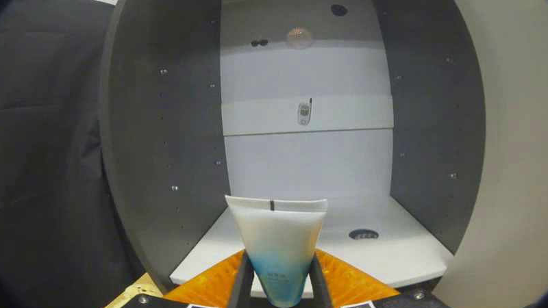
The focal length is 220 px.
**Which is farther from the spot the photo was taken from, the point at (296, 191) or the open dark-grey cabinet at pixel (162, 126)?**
The point at (296, 191) sits farther back.

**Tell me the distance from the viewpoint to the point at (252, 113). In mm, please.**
Roughly 438mm from the viewpoint.

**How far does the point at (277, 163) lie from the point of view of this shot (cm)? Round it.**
It's 45cm away.

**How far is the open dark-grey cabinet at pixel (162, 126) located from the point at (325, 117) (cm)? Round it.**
It comes to 30cm.

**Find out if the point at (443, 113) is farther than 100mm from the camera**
yes

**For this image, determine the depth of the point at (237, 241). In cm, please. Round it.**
Around 31cm.

